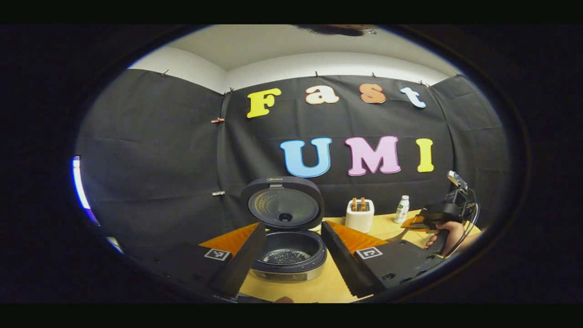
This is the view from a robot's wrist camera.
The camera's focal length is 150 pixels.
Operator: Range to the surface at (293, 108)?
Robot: ~959 mm
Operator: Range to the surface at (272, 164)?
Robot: ~1011 mm
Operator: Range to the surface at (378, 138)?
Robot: ~799 mm
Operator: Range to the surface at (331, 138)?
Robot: ~891 mm
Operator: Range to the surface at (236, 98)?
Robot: ~1076 mm
